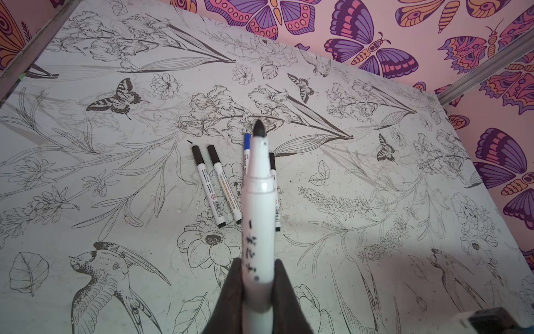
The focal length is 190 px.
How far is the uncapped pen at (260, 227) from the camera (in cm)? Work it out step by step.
Real size ~ 1.2 cm
Edge pixels: (241, 227), (275, 227)
Size in pixels = 275 - 241 = 34 px
Depth = focal length * real size / size in pixels = 190 * 1.2 / 34 = 6.7 cm
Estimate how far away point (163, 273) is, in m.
0.25
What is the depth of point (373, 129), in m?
0.51
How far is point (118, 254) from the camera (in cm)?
24.5
